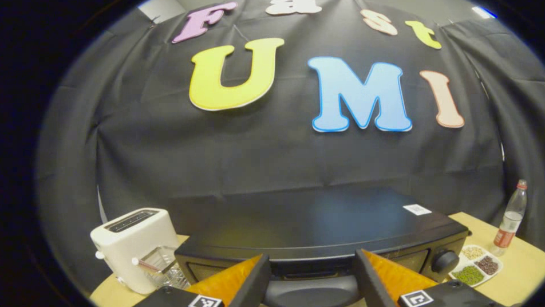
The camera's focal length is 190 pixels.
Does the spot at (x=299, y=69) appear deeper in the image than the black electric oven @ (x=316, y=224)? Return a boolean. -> true
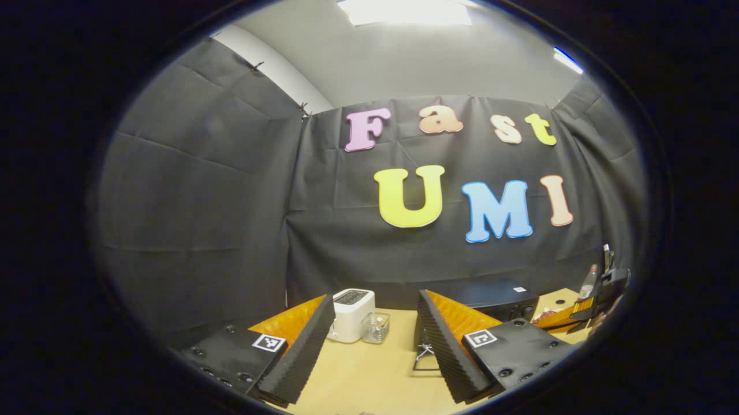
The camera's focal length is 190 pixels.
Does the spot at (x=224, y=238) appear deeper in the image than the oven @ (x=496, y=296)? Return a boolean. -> true
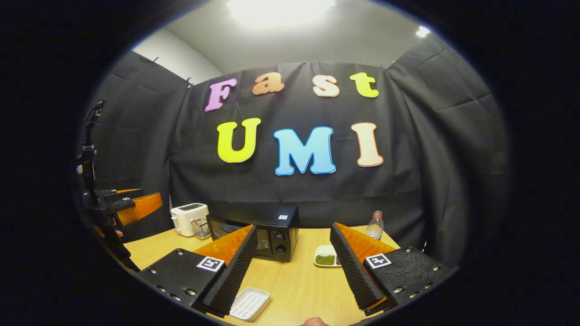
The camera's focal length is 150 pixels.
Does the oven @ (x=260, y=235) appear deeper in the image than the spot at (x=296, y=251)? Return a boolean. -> false
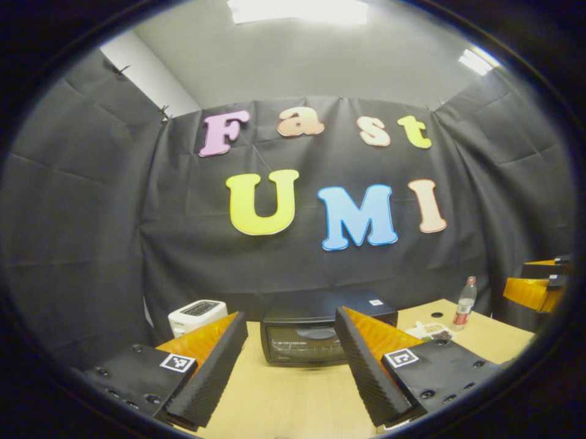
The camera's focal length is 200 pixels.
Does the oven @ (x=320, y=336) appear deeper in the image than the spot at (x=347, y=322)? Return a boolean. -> true
